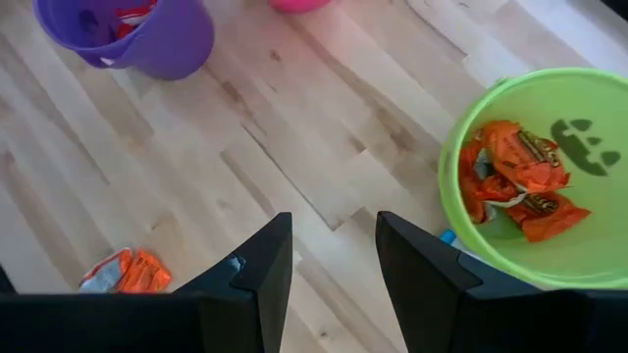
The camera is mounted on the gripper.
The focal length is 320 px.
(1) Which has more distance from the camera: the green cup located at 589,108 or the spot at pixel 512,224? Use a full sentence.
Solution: Seen from the camera, of the spot at pixel 512,224 and the green cup located at 589,108 the further one is the spot at pixel 512,224.
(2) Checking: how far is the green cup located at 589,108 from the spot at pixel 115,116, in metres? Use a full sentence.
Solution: Going straight from the green cup located at 589,108 to the spot at pixel 115,116 covers 0.492 meters.
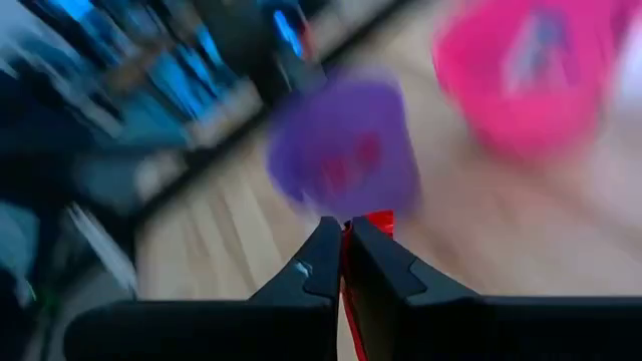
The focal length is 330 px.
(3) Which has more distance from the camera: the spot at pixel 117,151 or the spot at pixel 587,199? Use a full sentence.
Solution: Seen from the camera, of the spot at pixel 587,199 and the spot at pixel 117,151 the further one is the spot at pixel 117,151.
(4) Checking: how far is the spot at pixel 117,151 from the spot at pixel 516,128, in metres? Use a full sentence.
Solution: Going straight from the spot at pixel 117,151 to the spot at pixel 516,128 covers 0.546 meters.
